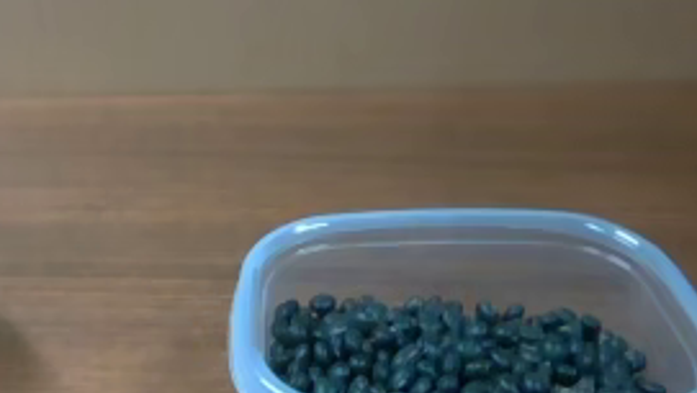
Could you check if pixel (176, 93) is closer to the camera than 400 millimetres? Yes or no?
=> No.
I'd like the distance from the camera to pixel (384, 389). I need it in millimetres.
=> Approx. 285 millimetres.
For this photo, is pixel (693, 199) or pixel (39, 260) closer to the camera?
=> Pixel (39, 260).
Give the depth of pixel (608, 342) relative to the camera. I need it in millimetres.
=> Approx. 330 millimetres.
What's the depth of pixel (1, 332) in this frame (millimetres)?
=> Approx. 384 millimetres.
